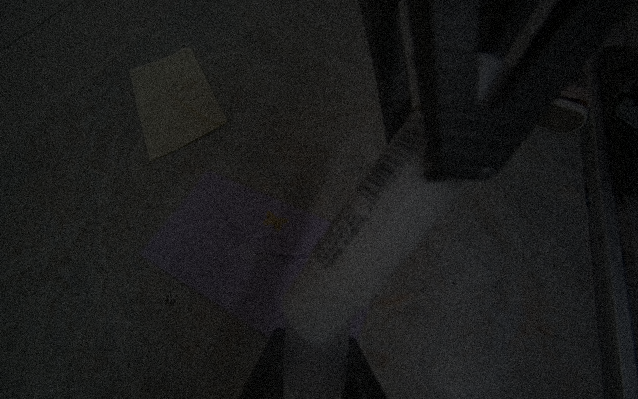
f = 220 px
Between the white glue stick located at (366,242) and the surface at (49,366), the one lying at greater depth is the surface at (49,366).
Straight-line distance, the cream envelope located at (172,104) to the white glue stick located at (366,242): 381 millimetres.
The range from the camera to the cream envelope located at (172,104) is 333 millimetres.
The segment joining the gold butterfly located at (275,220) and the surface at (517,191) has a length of 239 millimetres.
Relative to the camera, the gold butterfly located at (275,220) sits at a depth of 228 millimetres.
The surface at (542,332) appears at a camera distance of 166 millimetres.
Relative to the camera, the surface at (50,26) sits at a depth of 368 millimetres.
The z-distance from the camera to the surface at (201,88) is 342 millimetres.
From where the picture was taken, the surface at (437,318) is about 177 millimetres away.
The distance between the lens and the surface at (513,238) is 197 millimetres.
